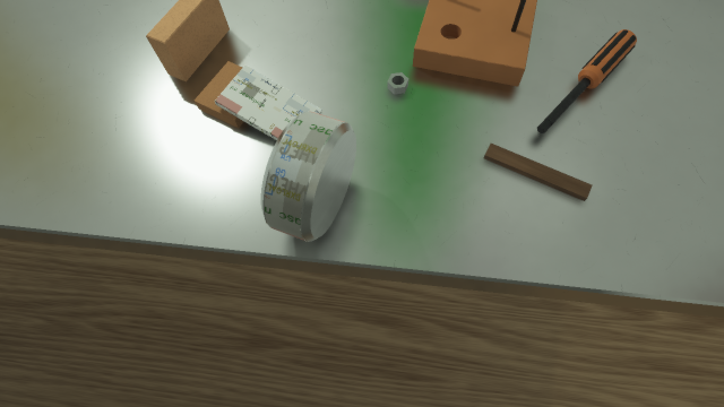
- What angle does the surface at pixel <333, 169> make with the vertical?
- 0 deg
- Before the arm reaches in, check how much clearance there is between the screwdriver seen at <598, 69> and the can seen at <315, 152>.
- 148 mm
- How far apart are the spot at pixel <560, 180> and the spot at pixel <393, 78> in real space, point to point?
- 160 mm
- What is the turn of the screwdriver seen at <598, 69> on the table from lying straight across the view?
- 47 deg
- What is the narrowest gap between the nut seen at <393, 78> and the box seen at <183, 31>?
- 164 mm
